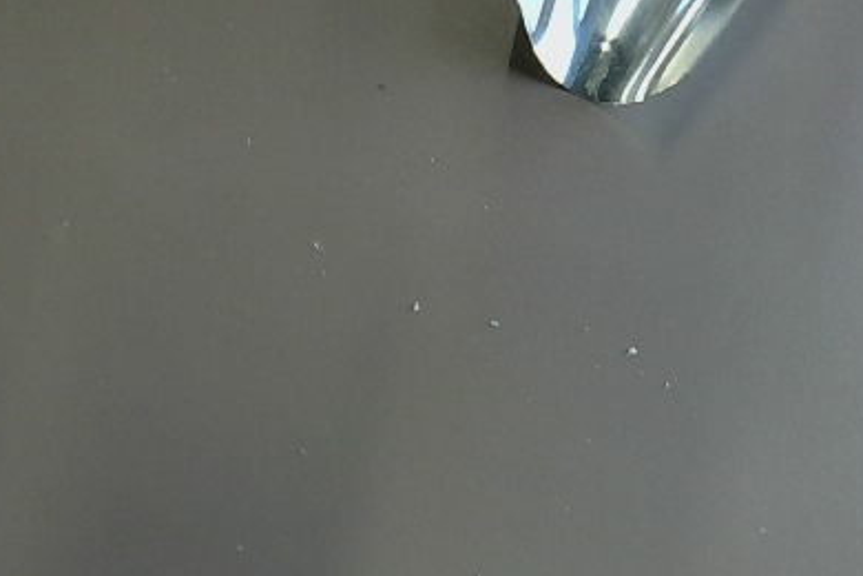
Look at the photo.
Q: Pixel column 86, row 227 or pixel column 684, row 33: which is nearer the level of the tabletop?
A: pixel column 86, row 227
